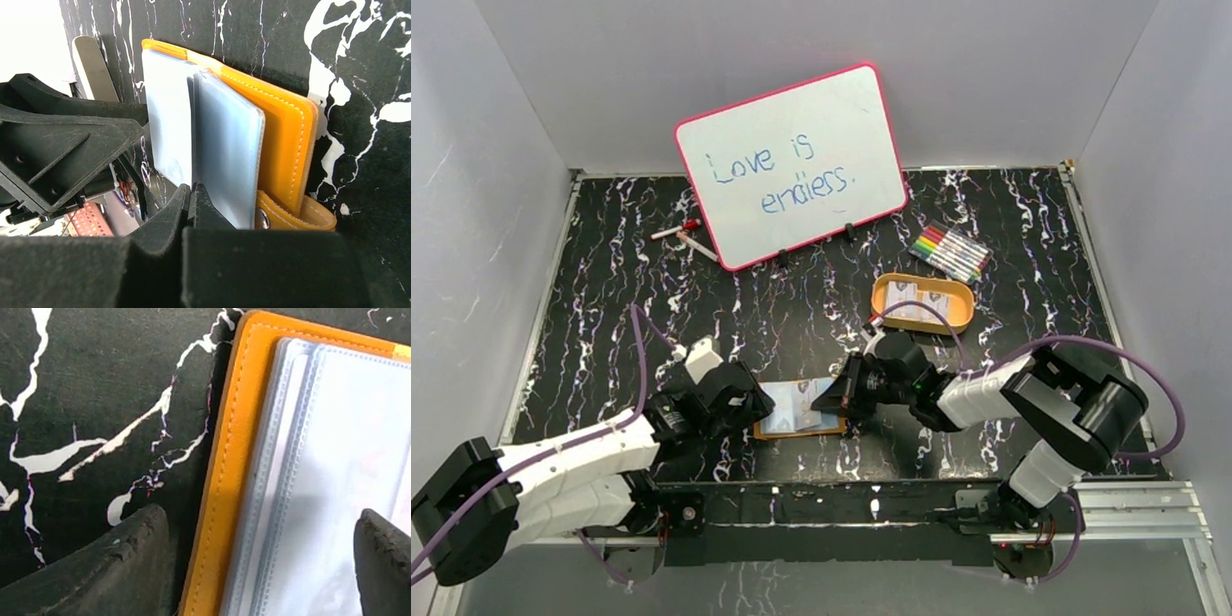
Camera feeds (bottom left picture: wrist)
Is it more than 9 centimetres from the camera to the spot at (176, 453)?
Yes.
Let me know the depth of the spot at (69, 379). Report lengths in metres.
Around 0.132 metres.
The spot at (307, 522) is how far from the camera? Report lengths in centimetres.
Depth: 16.0 centimetres.
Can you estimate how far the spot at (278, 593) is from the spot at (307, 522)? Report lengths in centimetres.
2.4 centimetres or so.
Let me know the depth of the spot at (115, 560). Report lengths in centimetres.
Roughly 10.5 centimetres.
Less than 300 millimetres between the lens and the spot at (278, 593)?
Yes.
